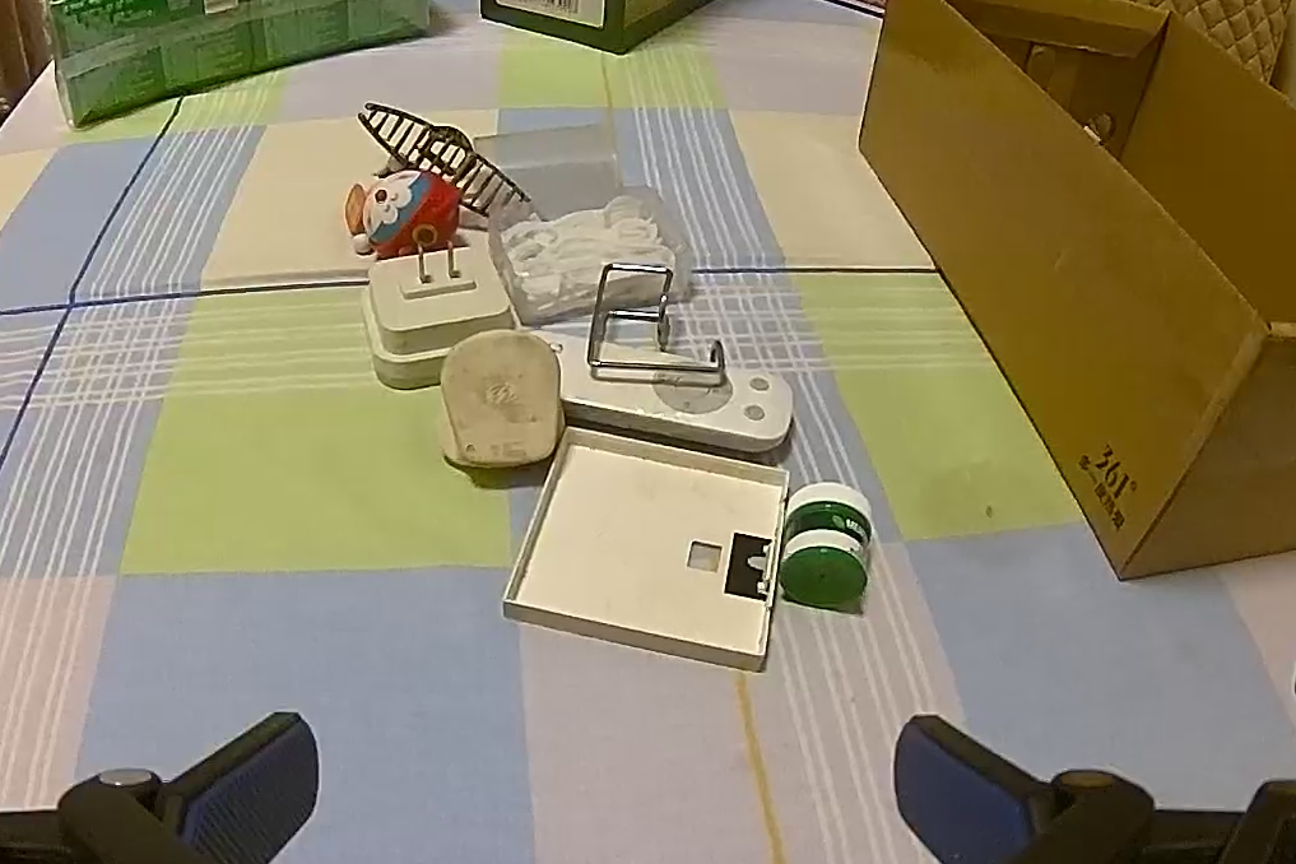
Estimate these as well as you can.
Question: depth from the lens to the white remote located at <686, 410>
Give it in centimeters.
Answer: about 36.1 centimeters

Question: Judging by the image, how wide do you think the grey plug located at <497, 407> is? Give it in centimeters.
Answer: about 4.3 centimeters

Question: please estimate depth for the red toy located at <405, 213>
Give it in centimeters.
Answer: about 40.7 centimeters

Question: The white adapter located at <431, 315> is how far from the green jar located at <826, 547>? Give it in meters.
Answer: about 0.184 meters

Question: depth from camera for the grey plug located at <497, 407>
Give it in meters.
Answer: about 0.340 meters

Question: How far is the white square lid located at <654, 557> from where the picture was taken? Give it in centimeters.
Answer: about 33.3 centimeters

